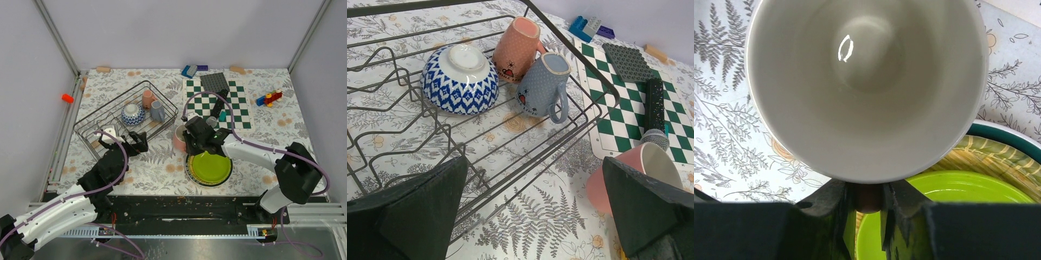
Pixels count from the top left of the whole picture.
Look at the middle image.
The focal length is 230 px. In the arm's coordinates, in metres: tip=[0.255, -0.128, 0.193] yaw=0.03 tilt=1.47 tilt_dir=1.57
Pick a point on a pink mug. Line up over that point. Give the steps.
Pink mug: pixel (518, 49)
Where the gripper would land: (480, 223)
Error right in the image ≈ 0.006 m
Error up in the image ≈ 0.230 m
Image right, in the arm's axes = (cos(yaw), sin(yaw)) = (cos(0.03), sin(0.03)) = (1.000, 0.030)
Image up, in the arm's axes = (-sin(yaw), cos(yaw)) = (-0.030, 1.000)
Move = error right × image right + error up × image up = 0.006 × (1.000, 0.030) + 0.230 × (-0.030, 1.000) = (-0.001, 0.230) m
New position = tip + move = (0.255, -0.128) + (-0.001, 0.230) = (0.254, 0.102) m
Length of the move = √((-0.001)² + 0.230²) = 0.230 m
Lined up already (within 0.02 m)? 0.230 ≥ 0.02, so no
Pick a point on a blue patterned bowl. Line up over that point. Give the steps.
Blue patterned bowl: pixel (459, 79)
Where the gripper would land: (480, 223)
Error right in the image ≈ -0.063 m
Error up in the image ≈ 0.161 m
Image right, in the arm's axes = (cos(yaw), sin(yaw)) = (cos(0.03), sin(0.03)) = (1.000, 0.030)
Image up, in the arm's axes = (-sin(yaw), cos(yaw)) = (-0.030, 1.000)
Move = error right × image right + error up × image up = -0.063 × (1.000, 0.030) + 0.161 × (-0.030, 1.000) = (-0.068, 0.159) m
New position = tip + move = (0.255, -0.128) + (-0.068, 0.159) = (0.187, 0.031) m
Length of the move = √((-0.068)² + 0.159²) = 0.173 m
Lined up already (within 0.02 m)? 0.173 ≥ 0.02, so no
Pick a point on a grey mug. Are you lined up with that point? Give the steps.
Grey mug: pixel (542, 84)
Where the gripper would land: (480, 223)
Error right in the image ≈ 0.046 m
Error up in the image ≈ 0.172 m
Image right, in the arm's axes = (cos(yaw), sin(yaw)) = (cos(0.03), sin(0.03)) = (1.000, 0.030)
Image up, in the arm's axes = (-sin(yaw), cos(yaw)) = (-0.030, 1.000)
Move = error right × image right + error up × image up = 0.046 × (1.000, 0.030) + 0.172 × (-0.030, 1.000) = (0.041, 0.173) m
New position = tip + move = (0.255, -0.128) + (0.041, 0.173) = (0.296, 0.045) m
Length of the move = √(0.041² + 0.173²) = 0.178 m
Lined up (within 0.02 m)? 0.178 ≥ 0.02, so no
